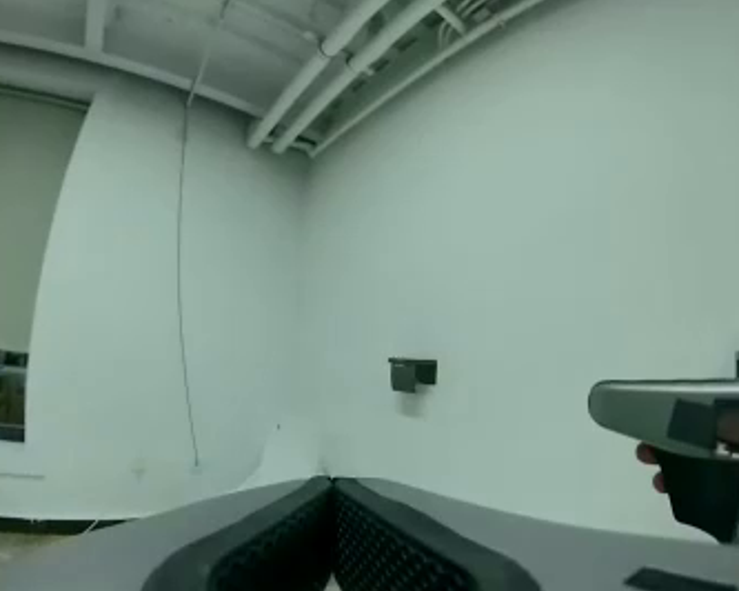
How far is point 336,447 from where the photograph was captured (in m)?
1.64

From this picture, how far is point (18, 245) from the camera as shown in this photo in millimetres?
1179

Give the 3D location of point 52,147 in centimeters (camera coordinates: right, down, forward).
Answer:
(-172.4, -86.5, 131.2)

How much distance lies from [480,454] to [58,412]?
6.294 feet

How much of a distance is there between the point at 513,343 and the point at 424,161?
933 millimetres

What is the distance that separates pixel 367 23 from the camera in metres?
1.51

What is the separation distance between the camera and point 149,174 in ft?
5.39

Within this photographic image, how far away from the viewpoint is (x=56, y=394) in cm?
119.0

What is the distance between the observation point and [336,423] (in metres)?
1.68

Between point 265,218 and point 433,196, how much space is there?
1159 mm

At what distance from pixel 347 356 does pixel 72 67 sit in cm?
237.4

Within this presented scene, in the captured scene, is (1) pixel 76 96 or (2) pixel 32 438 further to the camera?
(1) pixel 76 96

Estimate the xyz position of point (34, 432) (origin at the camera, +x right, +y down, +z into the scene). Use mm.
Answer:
(-1608, 651, 1080)

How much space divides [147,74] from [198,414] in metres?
2.02

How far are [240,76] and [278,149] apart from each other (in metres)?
0.54

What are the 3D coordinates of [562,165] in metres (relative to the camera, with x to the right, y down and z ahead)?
(0.667, -0.448, 1.062)

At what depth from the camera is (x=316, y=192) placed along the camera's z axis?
2218 mm

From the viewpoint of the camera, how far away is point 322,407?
1785mm

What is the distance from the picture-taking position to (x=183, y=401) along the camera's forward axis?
1.61 metres

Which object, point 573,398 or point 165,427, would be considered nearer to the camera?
point 573,398
